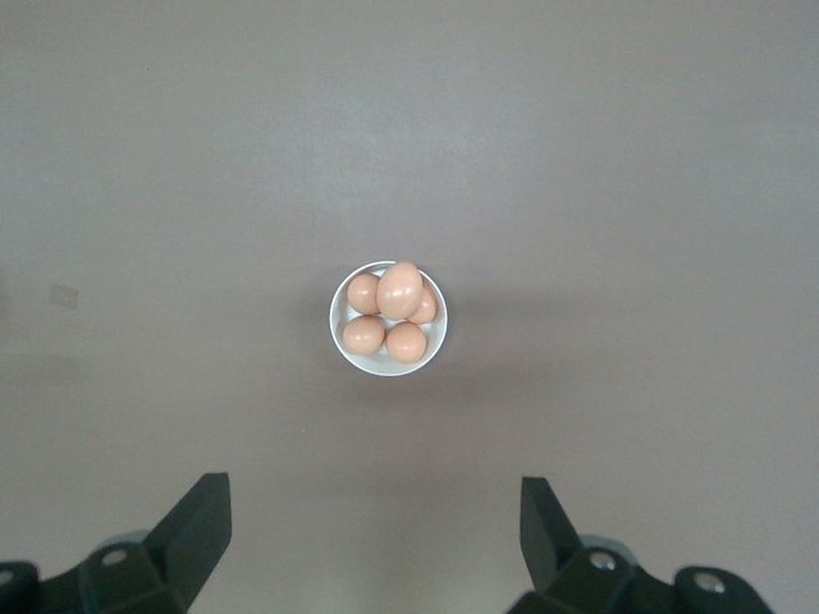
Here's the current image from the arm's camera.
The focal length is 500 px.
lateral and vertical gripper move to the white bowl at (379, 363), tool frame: 2.1 cm left; 3.9 cm down.
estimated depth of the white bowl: 51.9 cm.
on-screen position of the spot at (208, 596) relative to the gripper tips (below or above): Below.
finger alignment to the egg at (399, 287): 0.1 cm right; 4.3 cm up.
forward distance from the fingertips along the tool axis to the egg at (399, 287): 32.7 cm.
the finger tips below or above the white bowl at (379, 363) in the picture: Below.
